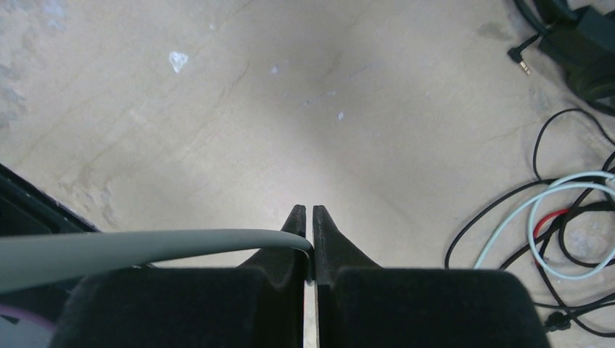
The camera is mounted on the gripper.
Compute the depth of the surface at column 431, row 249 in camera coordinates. 31.7 cm.
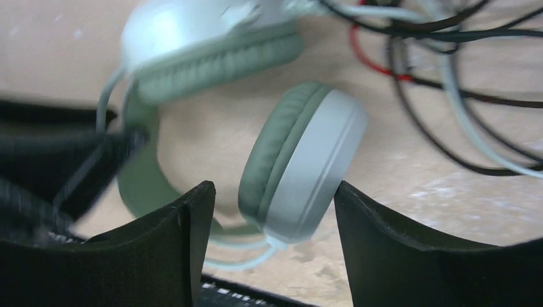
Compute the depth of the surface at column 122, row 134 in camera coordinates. 19.4 cm.
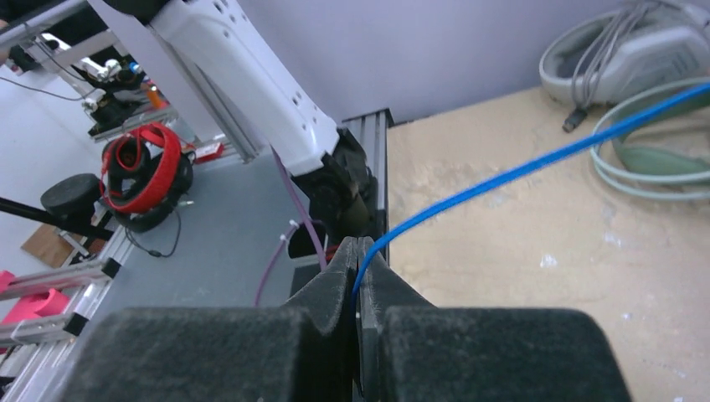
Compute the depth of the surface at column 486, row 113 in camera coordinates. 60.4 cm.
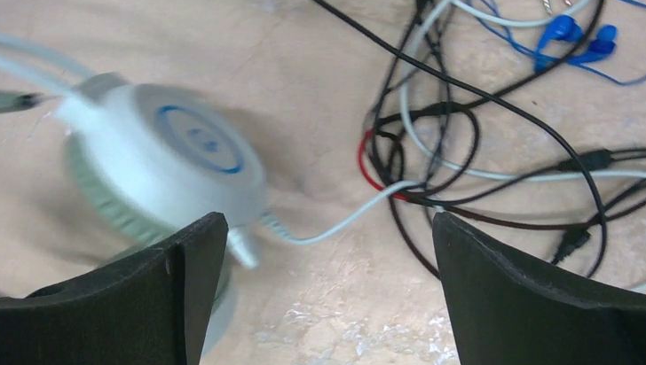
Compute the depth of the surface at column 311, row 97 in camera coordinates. 28.3 cm.
